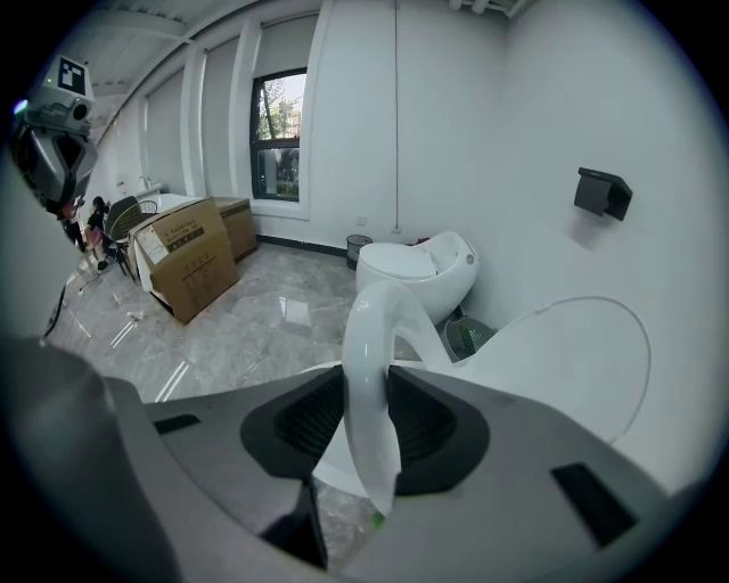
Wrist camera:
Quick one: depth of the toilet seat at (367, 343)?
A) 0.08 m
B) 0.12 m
B)
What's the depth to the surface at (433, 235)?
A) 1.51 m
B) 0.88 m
A)
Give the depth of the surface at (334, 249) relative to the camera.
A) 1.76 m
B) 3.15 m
A)
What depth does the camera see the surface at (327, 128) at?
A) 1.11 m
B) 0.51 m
A)
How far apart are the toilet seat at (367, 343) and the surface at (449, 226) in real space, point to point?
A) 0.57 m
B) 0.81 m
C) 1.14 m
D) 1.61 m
D)
